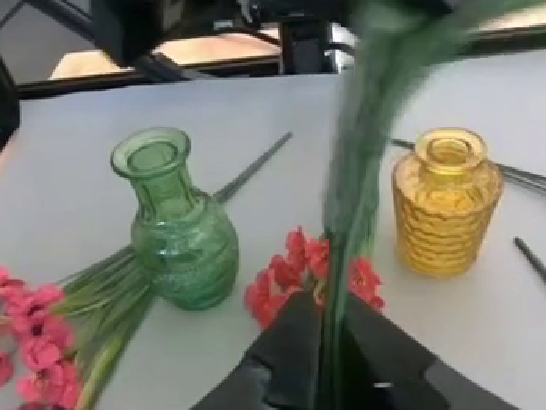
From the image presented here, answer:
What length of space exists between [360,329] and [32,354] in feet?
1.018

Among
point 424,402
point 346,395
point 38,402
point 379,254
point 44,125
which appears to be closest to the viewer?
point 424,402

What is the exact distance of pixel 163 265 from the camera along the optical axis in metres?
0.345

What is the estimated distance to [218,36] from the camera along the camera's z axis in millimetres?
716

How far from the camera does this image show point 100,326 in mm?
368

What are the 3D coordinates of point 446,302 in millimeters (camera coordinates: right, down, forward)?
(125, 70, 359)

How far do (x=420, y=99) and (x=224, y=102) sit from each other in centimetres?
21.7

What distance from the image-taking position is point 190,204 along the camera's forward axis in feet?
1.107

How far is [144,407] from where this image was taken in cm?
33.2

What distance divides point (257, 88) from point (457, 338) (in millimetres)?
376

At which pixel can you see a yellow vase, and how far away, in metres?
(443, 196), 0.330 metres

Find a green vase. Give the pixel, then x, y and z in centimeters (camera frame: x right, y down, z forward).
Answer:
(176,221), at (-6.4, 1.1, 33.4)

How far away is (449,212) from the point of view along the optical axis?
0.327 metres

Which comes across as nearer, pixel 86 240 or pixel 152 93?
pixel 86 240

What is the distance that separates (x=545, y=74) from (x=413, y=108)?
0.153 metres

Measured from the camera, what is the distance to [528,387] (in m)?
0.307

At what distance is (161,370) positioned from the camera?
350mm

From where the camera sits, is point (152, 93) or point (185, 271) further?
point (152, 93)

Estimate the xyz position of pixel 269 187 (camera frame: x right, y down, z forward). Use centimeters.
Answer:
(-0.3, -1.7, 47.8)
